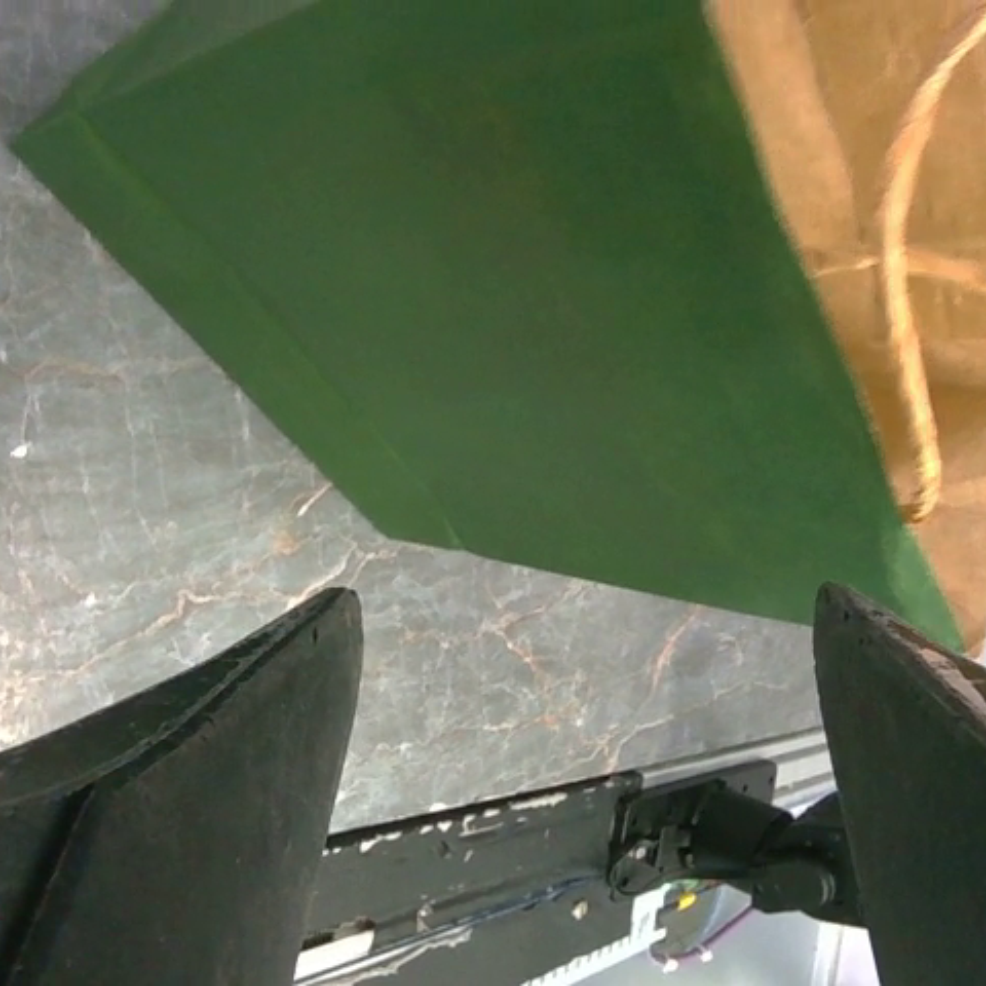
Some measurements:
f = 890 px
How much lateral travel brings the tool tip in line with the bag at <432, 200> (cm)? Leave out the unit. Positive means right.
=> -3.2
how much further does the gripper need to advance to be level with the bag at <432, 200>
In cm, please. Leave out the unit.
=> 8.8
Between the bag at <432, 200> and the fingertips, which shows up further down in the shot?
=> the fingertips
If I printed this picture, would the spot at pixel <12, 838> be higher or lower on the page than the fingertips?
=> lower
